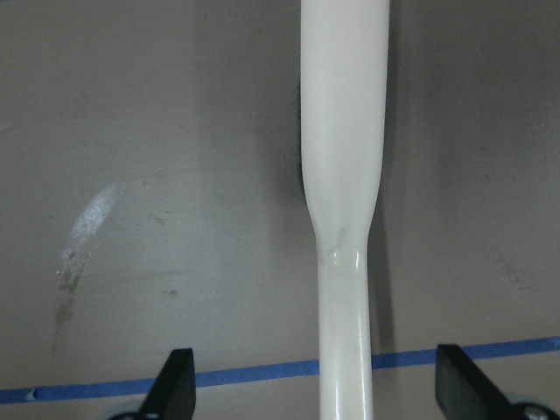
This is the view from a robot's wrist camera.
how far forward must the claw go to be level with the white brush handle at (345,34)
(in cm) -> Estimated 4.8 cm.
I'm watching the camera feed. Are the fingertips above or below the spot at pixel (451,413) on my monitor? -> In the image, the fingertips are above the spot at pixel (451,413).
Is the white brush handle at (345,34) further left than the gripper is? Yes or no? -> no
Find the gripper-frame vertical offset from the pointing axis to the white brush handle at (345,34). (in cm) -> Move the gripper 13.6 cm up.
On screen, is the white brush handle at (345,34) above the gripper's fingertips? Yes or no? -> Yes.
